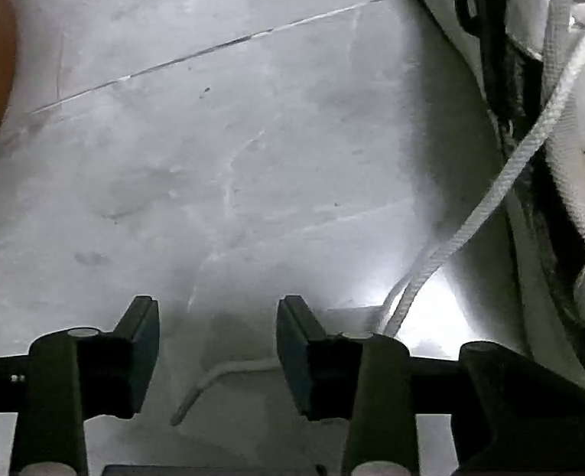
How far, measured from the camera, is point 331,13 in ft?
0.79

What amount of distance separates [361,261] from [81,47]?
16.4 centimetres

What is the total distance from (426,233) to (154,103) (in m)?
0.13

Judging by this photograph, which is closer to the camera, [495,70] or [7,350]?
[495,70]

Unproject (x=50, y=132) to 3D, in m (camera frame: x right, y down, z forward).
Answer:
(-0.111, -0.047, 0.242)

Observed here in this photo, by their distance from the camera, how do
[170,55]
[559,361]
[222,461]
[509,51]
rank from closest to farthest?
[509,51] → [559,361] → [222,461] → [170,55]

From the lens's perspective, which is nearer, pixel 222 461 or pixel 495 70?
pixel 495 70

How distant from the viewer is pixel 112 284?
228mm

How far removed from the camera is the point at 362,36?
0.776ft

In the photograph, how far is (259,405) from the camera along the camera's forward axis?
0.707 ft

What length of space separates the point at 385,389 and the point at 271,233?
14.3cm

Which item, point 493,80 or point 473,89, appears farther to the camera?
point 473,89

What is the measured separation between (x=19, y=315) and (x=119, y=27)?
0.14 meters

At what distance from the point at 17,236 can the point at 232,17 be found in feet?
0.46

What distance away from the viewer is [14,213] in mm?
237

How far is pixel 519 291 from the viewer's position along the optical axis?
213mm

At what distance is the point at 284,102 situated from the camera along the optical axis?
9.23 inches

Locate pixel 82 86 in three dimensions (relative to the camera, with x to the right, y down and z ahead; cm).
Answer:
(-9.7, -7.0, 24.5)

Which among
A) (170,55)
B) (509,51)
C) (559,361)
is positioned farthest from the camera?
(170,55)

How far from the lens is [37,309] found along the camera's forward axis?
0.23 meters

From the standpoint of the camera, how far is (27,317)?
22.9 centimetres

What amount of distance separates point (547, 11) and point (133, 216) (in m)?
0.18

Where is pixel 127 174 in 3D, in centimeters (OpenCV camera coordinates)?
(-7.1, -2.7, 23.5)
